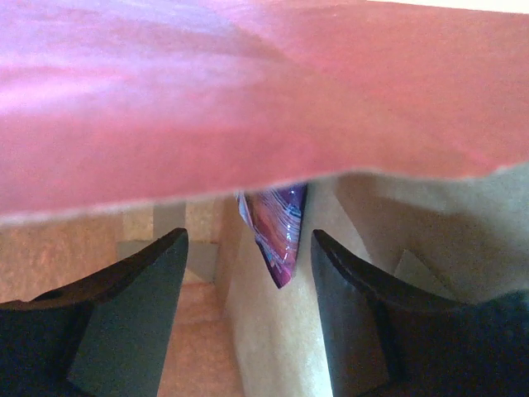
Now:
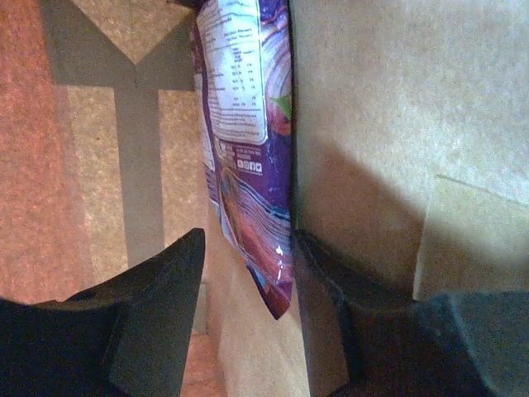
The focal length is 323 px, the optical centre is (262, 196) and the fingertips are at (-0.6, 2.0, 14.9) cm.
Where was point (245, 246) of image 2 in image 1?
[259, 228]
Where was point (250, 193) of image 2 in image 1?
[272, 192]
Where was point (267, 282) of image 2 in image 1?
[274, 259]
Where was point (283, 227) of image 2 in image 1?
[294, 222]
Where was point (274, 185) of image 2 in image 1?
[293, 190]
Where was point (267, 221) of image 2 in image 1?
[282, 215]
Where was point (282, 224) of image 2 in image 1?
[294, 220]
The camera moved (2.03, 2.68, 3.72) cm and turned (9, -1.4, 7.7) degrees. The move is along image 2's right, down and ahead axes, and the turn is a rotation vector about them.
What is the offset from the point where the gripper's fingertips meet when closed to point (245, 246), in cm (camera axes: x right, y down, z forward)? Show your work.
Match in image 1: (259, 228)
Lens distortion: small
Without the rotation = (259, 228) rotated by (-9, 1.4, -7.7) degrees = (275, 280)
Shift in y = 280 − 246 = 34 px
Pixels from centre = 280 − 196 = 84 px
Depth = (focal length × move down − pixels from centre × move ahead) ÷ shift = (323 × 2.68 − 84 × 3.72) ÷ 34 = (865.64 − 312.48) ÷ 34 = 553.16 ÷ 34 = 16.3 cm
Right of the camera = (x − centre x) × depth ÷ focal length = (245 − 262) × 16.3 ÷ 323 = -0.9 cm
Down from the camera = (y − centre y) × depth ÷ focal length = (246 − 196) × 16.3 ÷ 323 = 2.5 cm
Offset = (right, down, depth) − fingertips = (-0.9, 2.5, 16.3) − (-0.6, 2.0, 14.9) = (-0.3, 0.5, 1.4) cm
Between the fingers? maybe
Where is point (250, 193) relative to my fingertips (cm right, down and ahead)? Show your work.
Match in image 1: (272, 192)
Lens distortion: small
Without the rotation = (272, 192) rotated by (-9, 1.4, -7.7) degrees = (283, 241)
Shift in y = 241 − 193 = 48 px
Pixels from centre = 241 − 196 = 45 px
Depth = (focal length × move down − pixels from centre × move ahead) ÷ shift = (323 × 2.68 − 45 × 3.72) ÷ 48 = (865.64 − 167.4) ÷ 48 = 698.24 ÷ 48 = 14.5 cm
Right of the camera = (x − centre x) × depth ÷ focal length = (250 − 262) × 14.5 ÷ 323 = -0.5 cm
Down from the camera = (y − centre y) × depth ÷ focal length = (193 − 196) × 14.5 ÷ 323 = -0.1 cm
Offset = (right, down, depth) − fingertips = (-0.5, -0.1, 14.5) − (-0.6, 2.0, 14.9) = (0.1, -2.1, -0.4) cm
Between the fingers? maybe
